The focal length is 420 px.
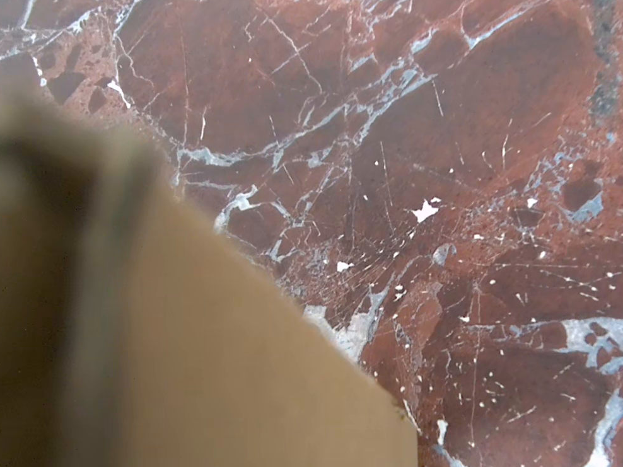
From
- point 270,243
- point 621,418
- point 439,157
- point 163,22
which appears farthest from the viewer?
point 163,22

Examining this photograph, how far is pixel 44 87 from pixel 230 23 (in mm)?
146

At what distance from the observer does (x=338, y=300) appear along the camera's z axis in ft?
0.718

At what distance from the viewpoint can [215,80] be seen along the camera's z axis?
29.0 cm

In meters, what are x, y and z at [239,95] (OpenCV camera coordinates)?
(-0.040, -0.076, 0.279)

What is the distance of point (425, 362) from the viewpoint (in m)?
0.193

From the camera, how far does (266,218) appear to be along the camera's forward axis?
0.249 metres

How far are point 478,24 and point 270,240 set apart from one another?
15.8cm

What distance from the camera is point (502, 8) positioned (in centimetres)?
22.5

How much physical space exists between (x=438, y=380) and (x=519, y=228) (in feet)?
0.258

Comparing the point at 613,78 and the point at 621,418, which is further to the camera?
the point at 613,78

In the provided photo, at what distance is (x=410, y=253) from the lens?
0.210 metres

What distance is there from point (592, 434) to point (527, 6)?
20.2cm

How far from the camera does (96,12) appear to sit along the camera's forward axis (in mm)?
349

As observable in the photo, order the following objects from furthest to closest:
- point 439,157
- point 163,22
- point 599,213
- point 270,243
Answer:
point 163,22, point 270,243, point 439,157, point 599,213

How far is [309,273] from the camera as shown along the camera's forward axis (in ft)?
0.753

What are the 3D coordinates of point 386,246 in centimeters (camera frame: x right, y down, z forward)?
(4.0, 0.7, 21.6)

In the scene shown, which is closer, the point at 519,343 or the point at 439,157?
the point at 519,343

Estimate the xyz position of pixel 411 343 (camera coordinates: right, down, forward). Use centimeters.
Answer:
(4.9, 5.0, 19.8)

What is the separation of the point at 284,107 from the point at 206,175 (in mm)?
59

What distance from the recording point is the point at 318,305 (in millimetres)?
223
